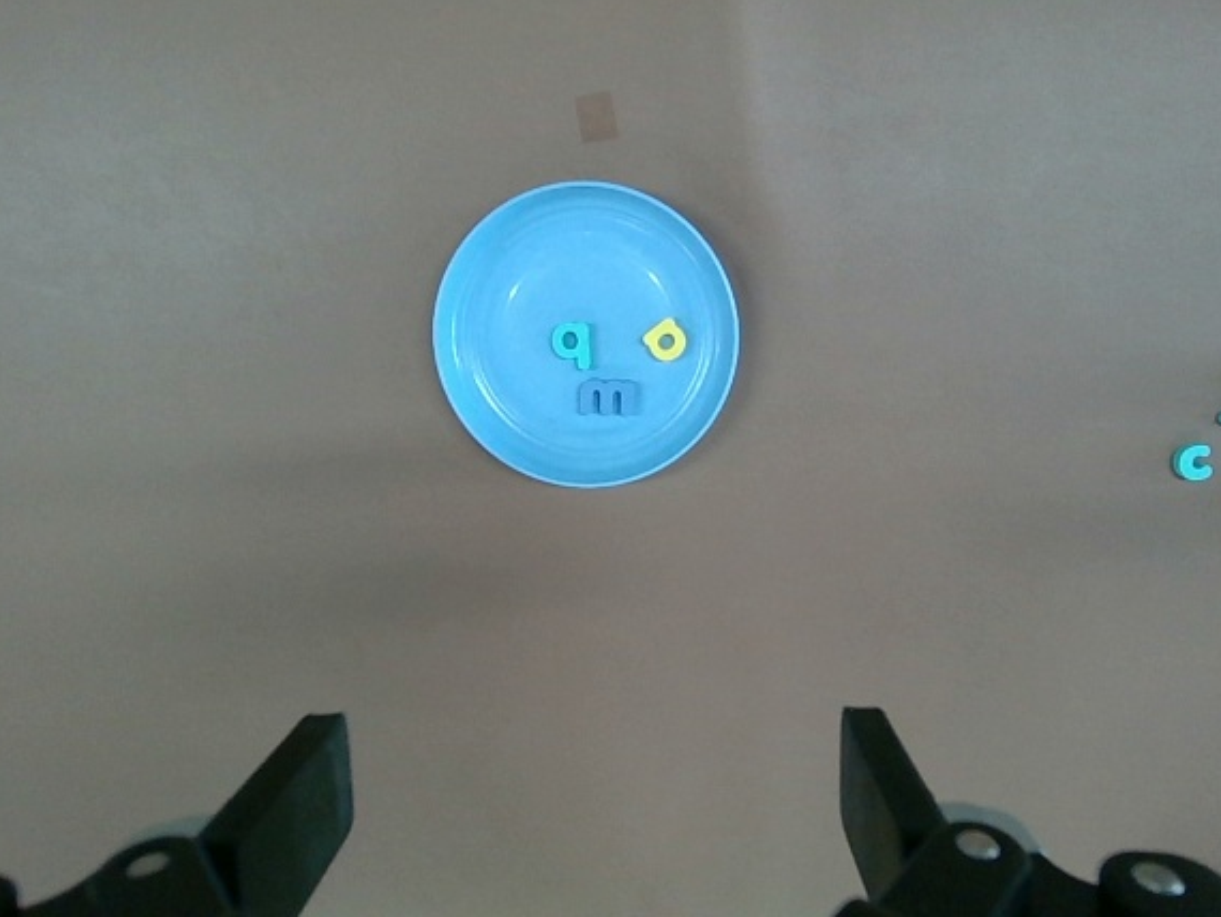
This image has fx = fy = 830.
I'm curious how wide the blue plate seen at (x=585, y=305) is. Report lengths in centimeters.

19.8

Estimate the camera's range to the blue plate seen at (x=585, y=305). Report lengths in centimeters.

55.3

